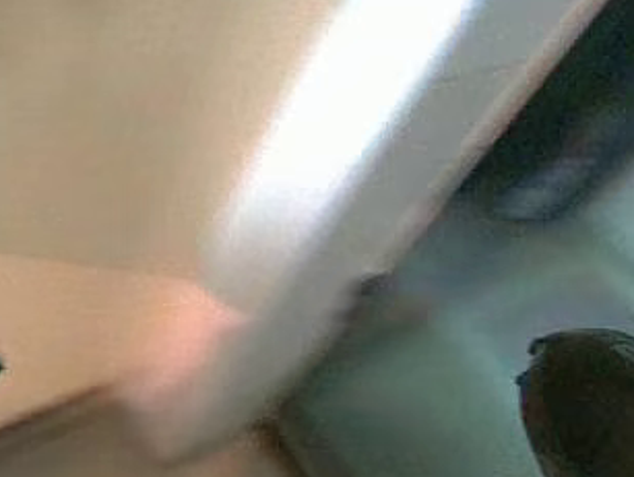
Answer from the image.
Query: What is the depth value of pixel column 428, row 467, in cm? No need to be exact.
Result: It's 88 cm away.
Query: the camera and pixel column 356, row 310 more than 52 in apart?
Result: no
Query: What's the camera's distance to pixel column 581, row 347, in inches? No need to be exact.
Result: Roughly 4 in.
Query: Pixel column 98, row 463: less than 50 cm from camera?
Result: no
